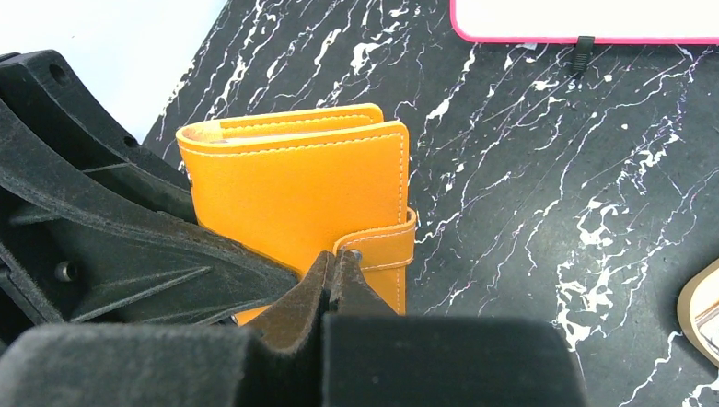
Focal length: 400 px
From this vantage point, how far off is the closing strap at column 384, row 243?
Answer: 15.2cm
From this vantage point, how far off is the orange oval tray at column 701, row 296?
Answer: 29.5cm
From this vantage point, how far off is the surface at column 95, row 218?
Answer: 11.9cm
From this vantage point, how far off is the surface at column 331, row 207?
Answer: 14.2cm
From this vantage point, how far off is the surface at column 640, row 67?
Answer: 35.7cm
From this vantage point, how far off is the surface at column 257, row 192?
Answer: 13.5cm
